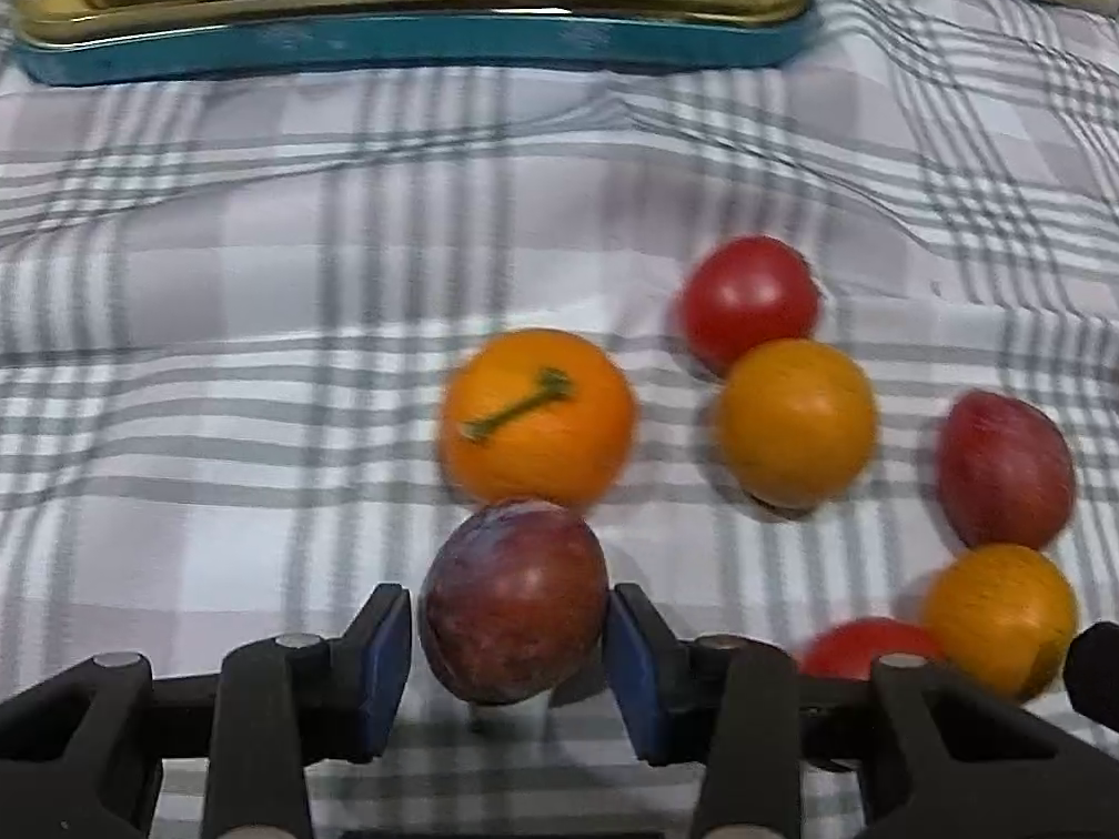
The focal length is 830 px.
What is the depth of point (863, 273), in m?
0.232
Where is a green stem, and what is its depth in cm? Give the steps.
Location: (555, 386)
Endpoints: (459, 431), (570, 376)
Size in pixels = √((570 - 459)² + (431 - 376)²) = 124 px
True size ≈ 2.6 cm
Distance = focal length · true size / size in pixels = 830 · 2.6 / 124 = 17.4 cm
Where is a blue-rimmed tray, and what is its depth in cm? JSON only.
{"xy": [407, 31], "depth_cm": 25.5}
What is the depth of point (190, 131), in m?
0.252
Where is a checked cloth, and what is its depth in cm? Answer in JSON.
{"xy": [51, 354], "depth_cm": 20.0}
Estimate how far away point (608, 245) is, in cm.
22.2
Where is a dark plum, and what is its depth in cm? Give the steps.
Location: (515, 598)
Endpoints: (515, 503), (515, 703)
Size in pixels = 703 - 503 = 200 px
True size ≈ 3.5 cm
Distance = focal length · true size / size in pixels = 830 · 3.5 / 200 = 14.5 cm
